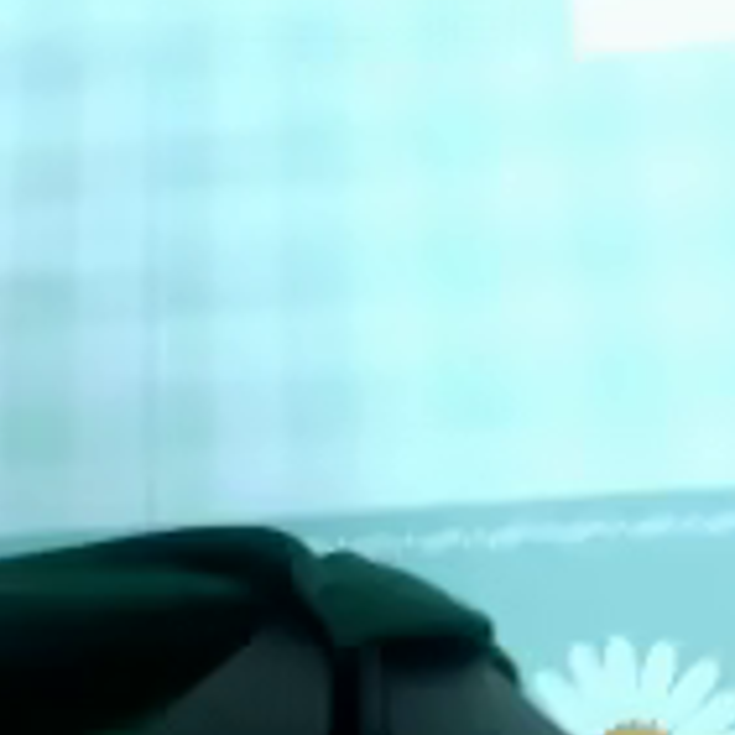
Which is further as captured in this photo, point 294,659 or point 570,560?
point 570,560

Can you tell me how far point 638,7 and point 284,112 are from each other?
0.681 feet

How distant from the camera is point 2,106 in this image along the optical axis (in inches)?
27.82

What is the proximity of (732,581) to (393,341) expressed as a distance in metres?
0.21

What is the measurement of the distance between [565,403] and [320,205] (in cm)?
17.5

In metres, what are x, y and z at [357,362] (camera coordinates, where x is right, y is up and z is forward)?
(-0.006, 0.003, 0.634)

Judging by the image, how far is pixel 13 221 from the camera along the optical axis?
0.68 meters

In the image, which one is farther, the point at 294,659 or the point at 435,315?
the point at 435,315

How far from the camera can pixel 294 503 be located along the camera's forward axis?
617 mm

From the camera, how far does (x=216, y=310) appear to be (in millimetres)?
652

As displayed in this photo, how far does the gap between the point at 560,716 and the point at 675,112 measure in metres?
0.33

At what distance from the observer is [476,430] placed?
2.023 ft

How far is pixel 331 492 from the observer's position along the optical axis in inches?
24.26

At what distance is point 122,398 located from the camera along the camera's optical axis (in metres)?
0.65

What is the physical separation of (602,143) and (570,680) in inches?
11.27

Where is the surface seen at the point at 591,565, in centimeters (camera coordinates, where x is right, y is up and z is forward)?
(11.0, -9.8, 59.0)

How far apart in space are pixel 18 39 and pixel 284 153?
187 mm

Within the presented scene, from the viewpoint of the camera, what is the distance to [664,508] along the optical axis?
594 mm

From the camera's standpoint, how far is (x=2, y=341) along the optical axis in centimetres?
66.3

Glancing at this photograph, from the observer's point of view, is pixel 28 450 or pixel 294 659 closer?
pixel 294 659

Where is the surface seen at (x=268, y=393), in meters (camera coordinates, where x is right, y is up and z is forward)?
(-0.053, -0.014, 0.635)
